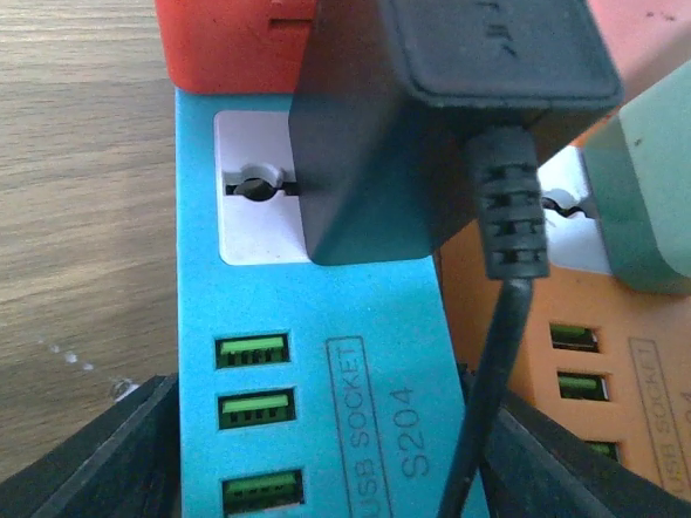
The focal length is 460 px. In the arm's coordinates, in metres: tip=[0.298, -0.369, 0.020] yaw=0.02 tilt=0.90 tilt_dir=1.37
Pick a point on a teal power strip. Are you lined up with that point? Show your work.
Teal power strip: at (322, 395)
Where the gripper would land, going straight down: (318, 406)
Gap right in the image: about -0.005 m
Gap up in the image: about 0.000 m
Image right, in the arm's axes = (cos(yaw), sin(yaw)) = (cos(0.02), sin(0.02)) = (1.000, 0.020)
Image up, in the arm's axes = (-sin(yaw), cos(yaw)) = (-0.020, 1.000)
Move = gap right * image right + gap up * image up = -0.005 * (1.000, 0.020) + 0.000 * (-0.020, 1.000) = (-0.005, 0.000) m
Goal = tip + move = (0.298, -0.369) + (-0.005, 0.000) = (0.293, -0.369) m
Length of the move = sqrt((-0.005)^2 + 0.000^2) = 0.005 m
Lined up (within 0.02 m)? 0.005 < 0.02, so yes
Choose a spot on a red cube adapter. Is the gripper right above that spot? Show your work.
Red cube adapter: at (234, 13)
Where the gripper would land, going straight down: (318, 406)
Gap right in the image: about -0.025 m
Gap up in the image: about 0.056 m
Image right, in the arm's axes = (cos(yaw), sin(yaw)) = (cos(0.02), sin(0.02)) = (1.000, 0.020)
Image up, in the arm's axes = (-sin(yaw), cos(yaw)) = (-0.020, 1.000)
Move = gap right * image right + gap up * image up = -0.025 * (1.000, 0.020) + 0.056 * (-0.020, 1.000) = (-0.026, 0.056) m
Goal = tip + move = (0.298, -0.369) + (-0.026, 0.056) = (0.272, -0.313) m
Length of the move = sqrt((-0.026)^2 + 0.056^2) = 0.062 m
Lined up (within 0.02 m)? 0.062 >= 0.02, so no
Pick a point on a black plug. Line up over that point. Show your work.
Black plug: at (435, 49)
Where the gripper would land, going straight down: (318, 406)
Gap right in the image: about -0.006 m, after correcting for the viewing angle (in raw pixels, the point is right of the landing spot)
Gap up in the image: about 0.027 m
Image right, in the arm's axes = (cos(yaw), sin(yaw)) = (cos(0.02), sin(0.02)) = (1.000, 0.020)
Image up, in the arm's axes = (-sin(yaw), cos(yaw)) = (-0.020, 1.000)
Move = gap right * image right + gap up * image up = -0.006 * (1.000, 0.020) + 0.027 * (-0.020, 1.000) = (-0.007, 0.027) m
Goal = tip + move = (0.298, -0.369) + (-0.007, 0.027) = (0.291, -0.342) m
Length of the move = sqrt((-0.007)^2 + 0.027^2) = 0.028 m
Lined up to begin with (within 0.02 m)? 0.028 >= 0.02, so no
